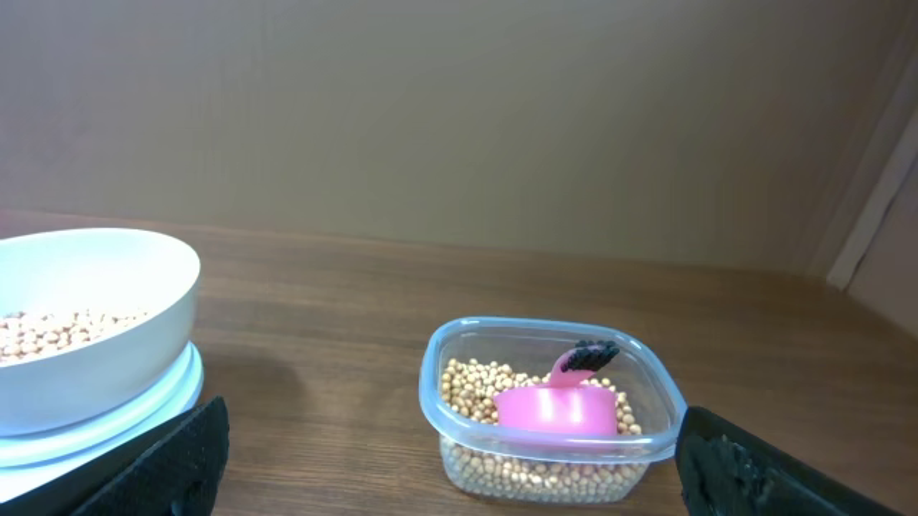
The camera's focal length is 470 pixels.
How far ahead along the tool axis is the white bowl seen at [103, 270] from the TCP?
0.238 metres.
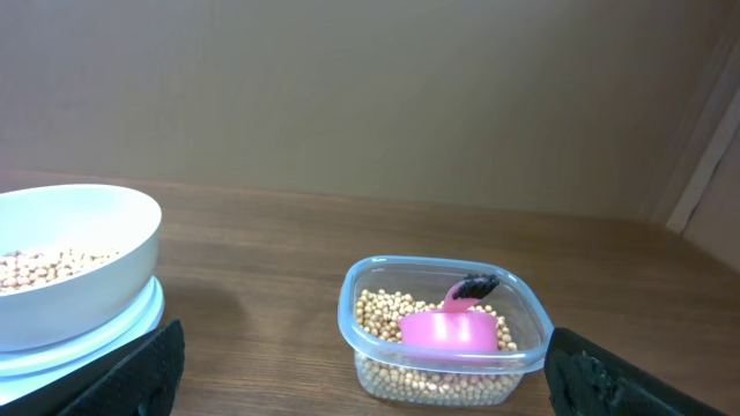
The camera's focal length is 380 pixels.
How far ahead along the tool axis is the pink plastic scoop from the TCP?
0.129 metres.
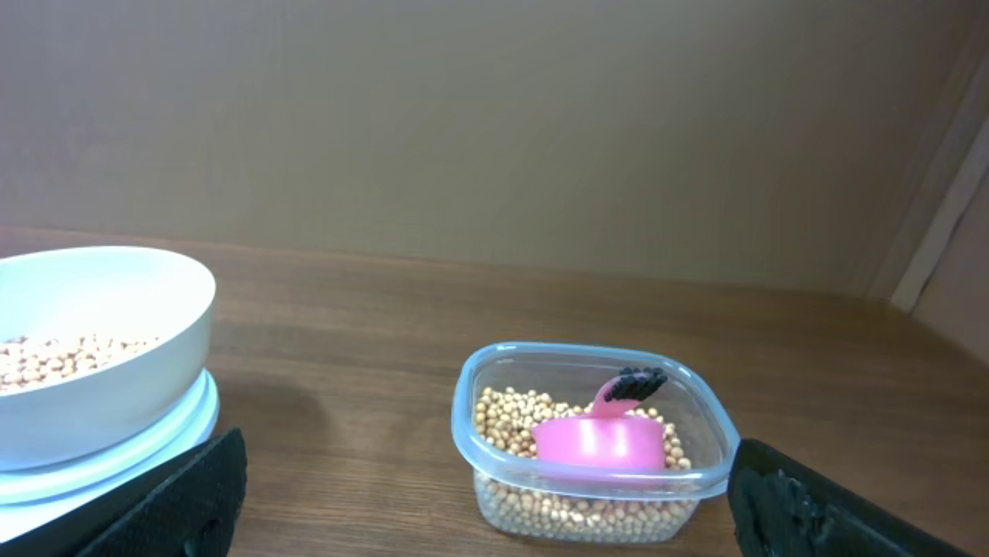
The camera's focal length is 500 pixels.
How far ahead along the tool axis is the white bowl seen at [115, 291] from the TCP?
0.239 metres.
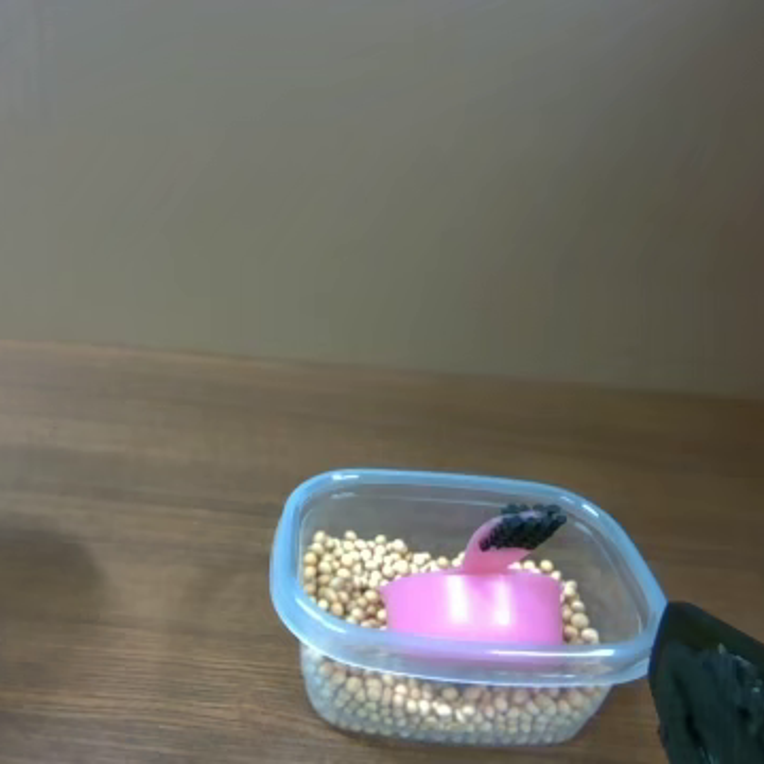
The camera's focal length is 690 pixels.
How far ahead along the tool axis is the pink plastic scoop from the TCP?
0.129 metres.
